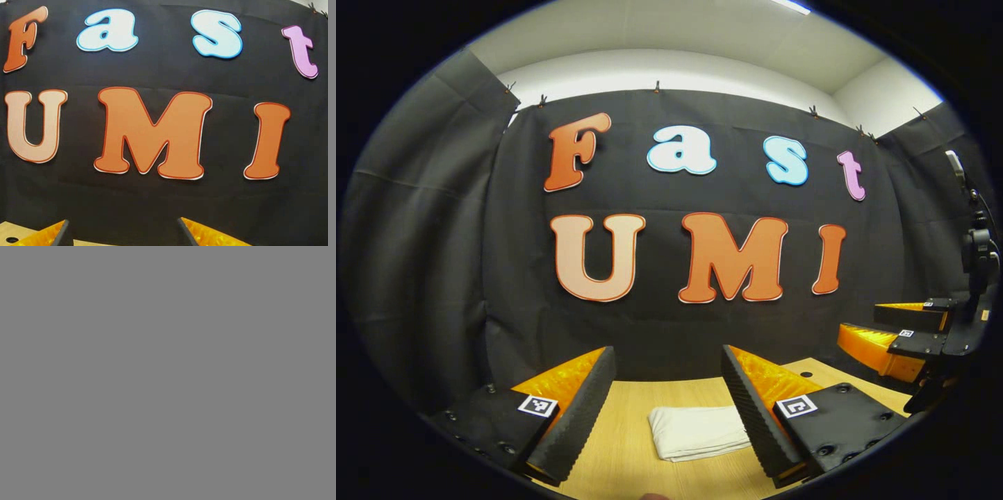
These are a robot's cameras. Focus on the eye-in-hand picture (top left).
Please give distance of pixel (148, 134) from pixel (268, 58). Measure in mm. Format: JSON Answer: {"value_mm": 566}
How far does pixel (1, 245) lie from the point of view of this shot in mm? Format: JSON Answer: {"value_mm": 437}
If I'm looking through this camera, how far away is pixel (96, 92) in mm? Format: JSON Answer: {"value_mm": 629}
